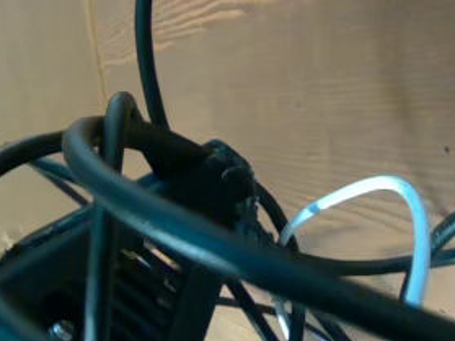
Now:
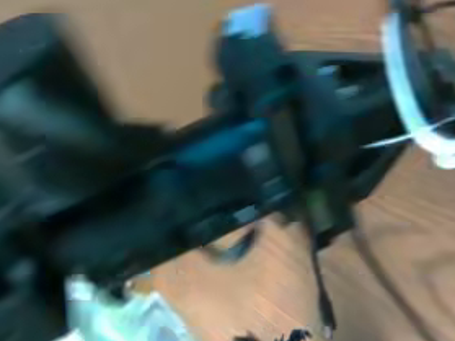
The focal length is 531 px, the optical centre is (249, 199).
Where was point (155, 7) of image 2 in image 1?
[12, 61]
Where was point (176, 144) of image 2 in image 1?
moved
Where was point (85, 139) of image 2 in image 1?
moved
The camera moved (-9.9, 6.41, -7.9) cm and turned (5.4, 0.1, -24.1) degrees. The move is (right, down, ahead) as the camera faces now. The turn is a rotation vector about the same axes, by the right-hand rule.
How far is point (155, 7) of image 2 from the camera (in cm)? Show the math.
Same point in image 1: (12, 61)
Lens distortion: small
With the camera's turn undone = (12, 61) rotated by (-5.4, -0.1, 24.1) degrees = (82, 30)
Shift in x = 82 - 155 = -73 px
Pixels from centre = 82 - 249 = -167 px
Depth = (focal length * move right - pixels from centre * move ahead) / shift = (531 * (-9.9) - (-167) * (-7.9)) / (-73) = (-5256.9 - 1319.3) / (-73) = -6576.2 / (-73) = 90.1 cm
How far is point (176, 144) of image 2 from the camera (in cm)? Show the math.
Same point in image 1: it moved, so can't triangulate
Depth by eye ≈ 23.4 cm
